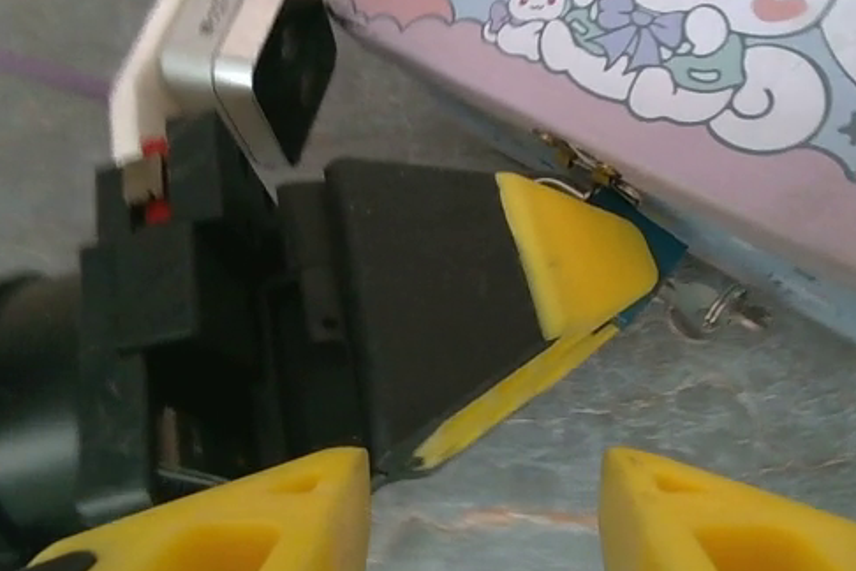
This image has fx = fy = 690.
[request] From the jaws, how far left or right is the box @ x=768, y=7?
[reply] Right by 5.5 centimeters
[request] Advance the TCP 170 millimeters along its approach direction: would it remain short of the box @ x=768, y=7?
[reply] No
